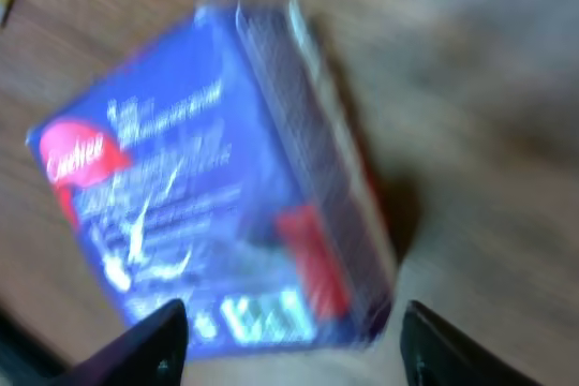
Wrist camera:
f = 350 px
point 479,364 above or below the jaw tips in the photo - Below.
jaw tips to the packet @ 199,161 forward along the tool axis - 4 cm.
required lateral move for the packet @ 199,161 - Left.
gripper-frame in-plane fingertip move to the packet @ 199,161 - 3 cm to the left, 3 cm up.
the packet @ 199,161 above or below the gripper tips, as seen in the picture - Above.
